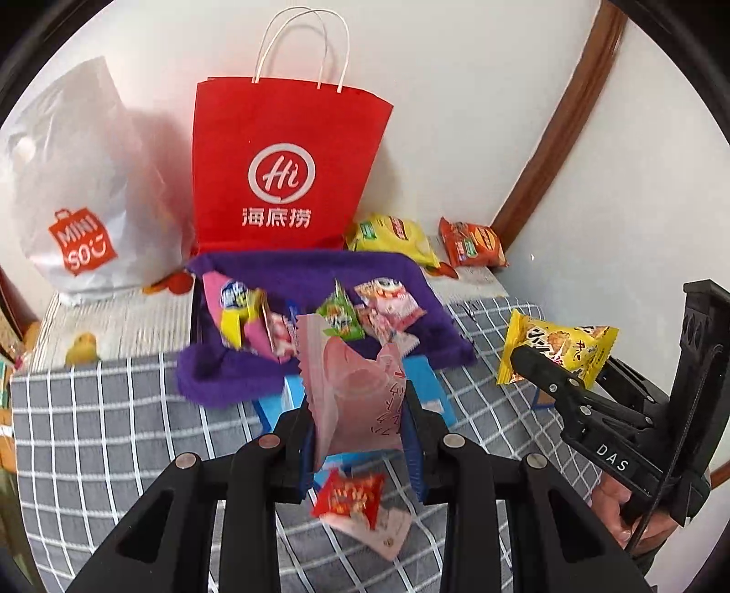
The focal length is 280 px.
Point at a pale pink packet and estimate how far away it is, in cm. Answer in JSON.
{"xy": [353, 394], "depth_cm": 11.3}
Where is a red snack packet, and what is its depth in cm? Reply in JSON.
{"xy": [470, 243], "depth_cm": 57.4}
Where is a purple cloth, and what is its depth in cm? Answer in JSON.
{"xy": [214, 375], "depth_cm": 25.5}
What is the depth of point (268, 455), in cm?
7.0
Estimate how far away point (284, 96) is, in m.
0.224
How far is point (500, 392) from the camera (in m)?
0.364
